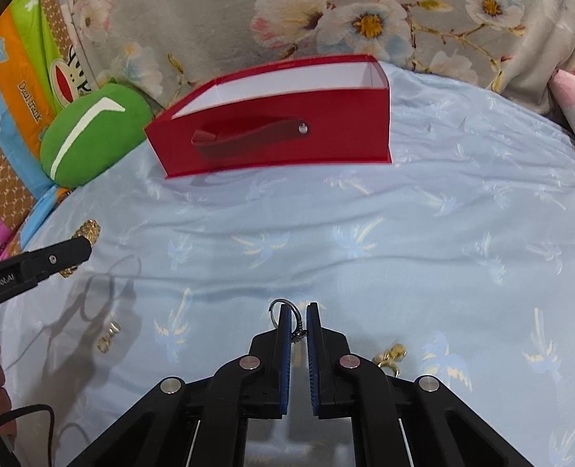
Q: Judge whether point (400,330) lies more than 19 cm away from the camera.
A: nope
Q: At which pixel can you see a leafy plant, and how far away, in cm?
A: No leafy plant in view, so I can't say.
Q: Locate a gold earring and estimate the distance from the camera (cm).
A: (393,356), 12.3 cm
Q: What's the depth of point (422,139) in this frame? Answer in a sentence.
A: The picture puts point (422,139) at a depth of 30.7 cm.
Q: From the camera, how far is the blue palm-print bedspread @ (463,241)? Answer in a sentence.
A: From where the picture was taken, the blue palm-print bedspread @ (463,241) is about 17.1 cm away.
